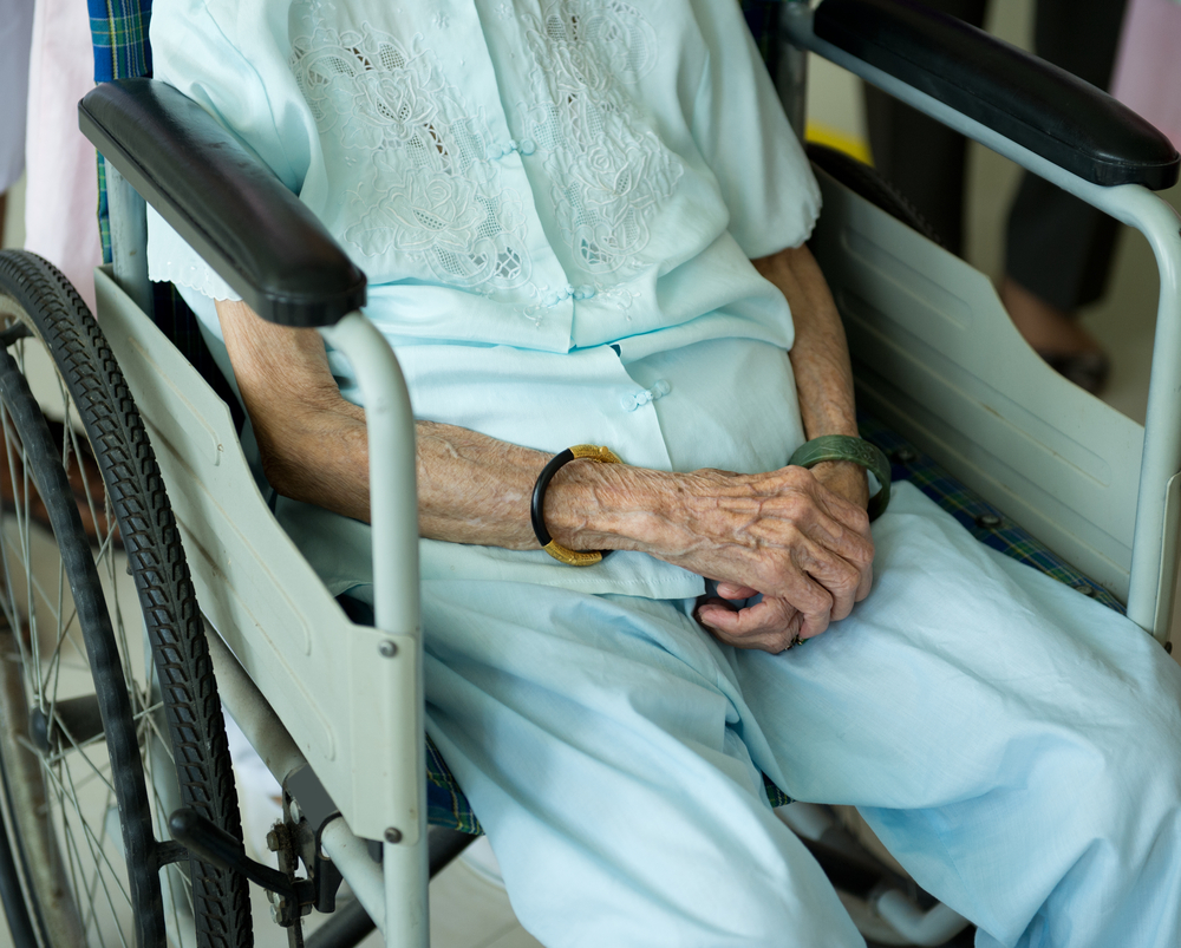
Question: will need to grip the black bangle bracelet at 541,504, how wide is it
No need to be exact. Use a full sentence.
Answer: The width of the black bangle bracelet at 541,504 is 64 mm.

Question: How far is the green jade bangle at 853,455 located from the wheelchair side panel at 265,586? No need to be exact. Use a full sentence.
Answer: In the real scene, the green jade bangle at 853,455 and the wheelchair side panel at 265,586 are separated by 370 mm, point to point.

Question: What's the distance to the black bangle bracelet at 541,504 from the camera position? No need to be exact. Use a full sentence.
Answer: From the look of it, the black bangle bracelet at 541,504 is 954 mm from the camera.

